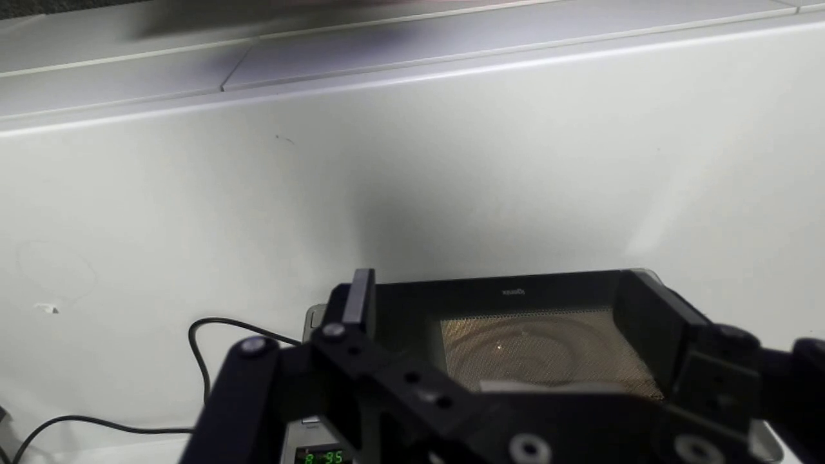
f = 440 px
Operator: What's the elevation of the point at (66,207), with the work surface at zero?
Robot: Its height is 0 mm.
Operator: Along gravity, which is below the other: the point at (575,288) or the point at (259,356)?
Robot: It's the point at (575,288).
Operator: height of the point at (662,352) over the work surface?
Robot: Its height is 335 mm.
